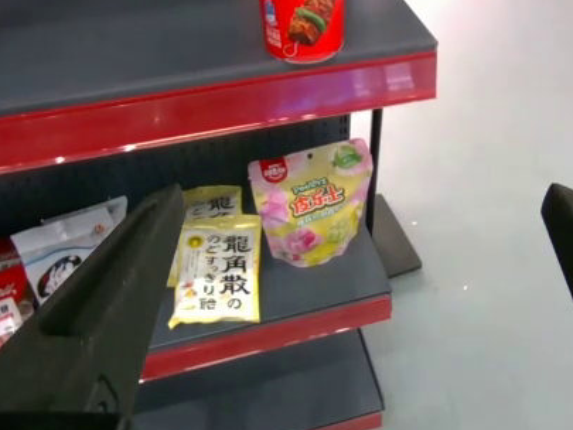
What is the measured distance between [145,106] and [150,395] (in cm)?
86.7

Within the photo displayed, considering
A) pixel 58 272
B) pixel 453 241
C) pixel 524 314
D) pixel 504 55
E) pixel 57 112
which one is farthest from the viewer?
pixel 504 55

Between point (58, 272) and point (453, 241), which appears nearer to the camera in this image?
point (58, 272)

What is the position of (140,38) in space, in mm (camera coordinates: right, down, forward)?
(-129, -158, 431)

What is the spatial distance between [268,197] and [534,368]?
98.2cm

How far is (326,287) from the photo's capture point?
760 millimetres

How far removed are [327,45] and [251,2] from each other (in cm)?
13.5

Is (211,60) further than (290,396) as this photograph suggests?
No

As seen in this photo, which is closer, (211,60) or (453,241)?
(211,60)

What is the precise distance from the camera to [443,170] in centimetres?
166.3

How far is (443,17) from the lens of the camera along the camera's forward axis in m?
2.233

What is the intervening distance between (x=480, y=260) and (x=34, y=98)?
1344 millimetres

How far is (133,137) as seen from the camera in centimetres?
38.3

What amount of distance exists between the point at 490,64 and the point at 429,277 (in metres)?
1.154

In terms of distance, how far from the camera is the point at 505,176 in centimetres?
163.8

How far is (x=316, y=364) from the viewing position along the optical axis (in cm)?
108.8

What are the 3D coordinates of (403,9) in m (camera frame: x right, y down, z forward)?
(0.113, -0.199, 0.444)

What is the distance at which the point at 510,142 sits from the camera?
173.9 cm

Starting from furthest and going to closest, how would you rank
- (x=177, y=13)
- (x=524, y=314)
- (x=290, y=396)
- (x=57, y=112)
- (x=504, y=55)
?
(x=504, y=55), (x=524, y=314), (x=290, y=396), (x=177, y=13), (x=57, y=112)

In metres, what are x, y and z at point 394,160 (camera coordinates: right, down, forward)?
(0.396, -0.201, 1.702)

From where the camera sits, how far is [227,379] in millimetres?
1081

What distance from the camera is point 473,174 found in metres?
1.648

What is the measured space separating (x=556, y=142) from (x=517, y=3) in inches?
38.51
